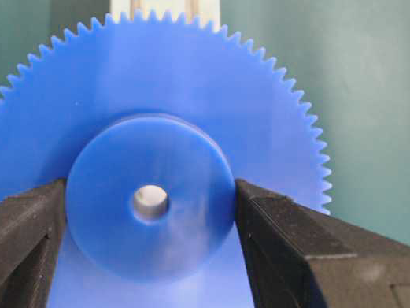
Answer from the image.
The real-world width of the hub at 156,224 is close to 5.2 cm.
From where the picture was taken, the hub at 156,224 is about 15.8 cm away.
